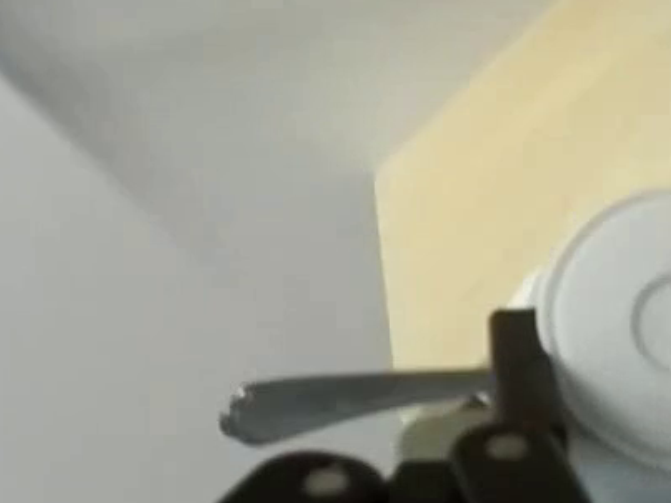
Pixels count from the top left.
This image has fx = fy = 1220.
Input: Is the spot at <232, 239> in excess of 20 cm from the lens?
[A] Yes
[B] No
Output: [A] Yes
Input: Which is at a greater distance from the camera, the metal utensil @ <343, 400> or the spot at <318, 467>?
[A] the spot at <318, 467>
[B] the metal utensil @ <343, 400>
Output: [B] the metal utensil @ <343, 400>
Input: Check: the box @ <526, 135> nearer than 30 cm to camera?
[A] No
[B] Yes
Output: [A] No
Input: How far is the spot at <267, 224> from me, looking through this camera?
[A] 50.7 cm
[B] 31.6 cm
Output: [A] 50.7 cm
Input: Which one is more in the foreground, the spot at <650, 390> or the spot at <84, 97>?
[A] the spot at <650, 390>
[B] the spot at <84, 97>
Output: [A] the spot at <650, 390>
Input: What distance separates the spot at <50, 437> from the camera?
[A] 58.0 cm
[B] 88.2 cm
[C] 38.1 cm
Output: [A] 58.0 cm
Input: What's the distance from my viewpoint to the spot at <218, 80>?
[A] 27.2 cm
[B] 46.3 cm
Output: [B] 46.3 cm
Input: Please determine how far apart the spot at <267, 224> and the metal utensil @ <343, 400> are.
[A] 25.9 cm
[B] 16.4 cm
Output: [B] 16.4 cm
